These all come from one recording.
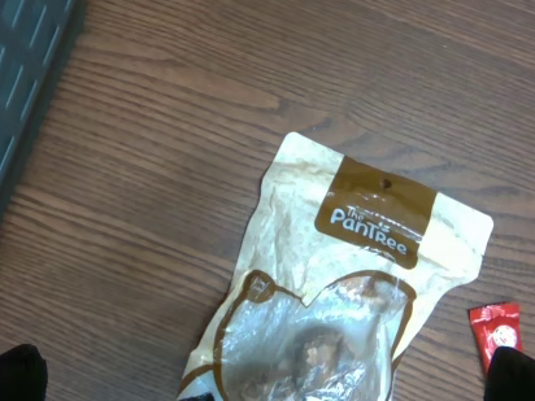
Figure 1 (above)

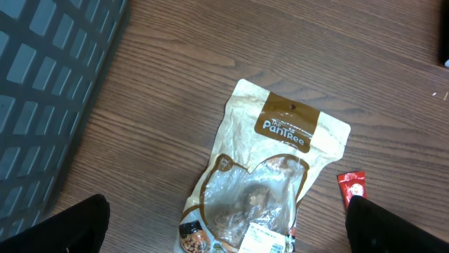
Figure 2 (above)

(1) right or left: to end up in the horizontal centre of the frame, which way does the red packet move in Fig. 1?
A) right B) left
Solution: B
